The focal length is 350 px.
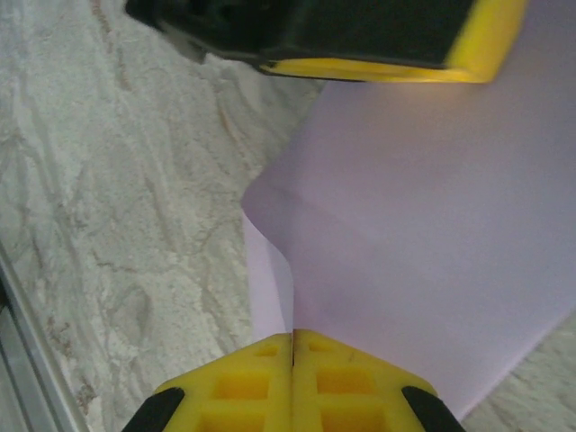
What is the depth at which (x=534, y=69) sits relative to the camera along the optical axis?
0.10 metres

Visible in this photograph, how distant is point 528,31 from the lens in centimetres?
9.6

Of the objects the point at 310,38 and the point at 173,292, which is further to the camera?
the point at 173,292

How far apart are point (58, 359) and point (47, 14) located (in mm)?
269

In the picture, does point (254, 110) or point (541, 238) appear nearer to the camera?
point (541, 238)

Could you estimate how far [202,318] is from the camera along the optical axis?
15.2 centimetres

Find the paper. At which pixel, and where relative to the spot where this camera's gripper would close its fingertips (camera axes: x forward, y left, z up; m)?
(432, 225), offset (0.012, -0.042, 0.033)

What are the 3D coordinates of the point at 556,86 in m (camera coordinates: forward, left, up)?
(0.091, -0.070, 0.034)

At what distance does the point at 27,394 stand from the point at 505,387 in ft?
0.93

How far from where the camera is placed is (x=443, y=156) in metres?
0.10

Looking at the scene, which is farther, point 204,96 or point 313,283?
point 204,96

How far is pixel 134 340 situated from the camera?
17.6 centimetres

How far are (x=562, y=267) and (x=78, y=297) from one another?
234 mm

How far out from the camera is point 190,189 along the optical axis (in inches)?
6.51

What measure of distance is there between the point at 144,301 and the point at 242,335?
0.07m

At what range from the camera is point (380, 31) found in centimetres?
6.6

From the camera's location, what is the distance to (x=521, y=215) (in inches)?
3.65

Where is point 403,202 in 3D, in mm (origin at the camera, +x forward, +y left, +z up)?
(110, -36, 5)
